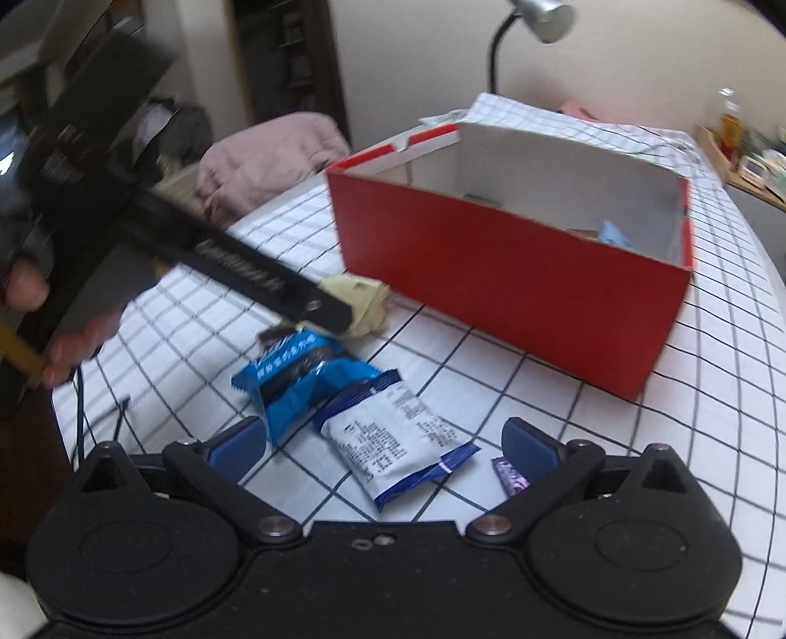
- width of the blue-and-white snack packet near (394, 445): 5.7 cm
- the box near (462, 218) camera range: 21.7 cm
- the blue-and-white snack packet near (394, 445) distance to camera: 19.5 cm
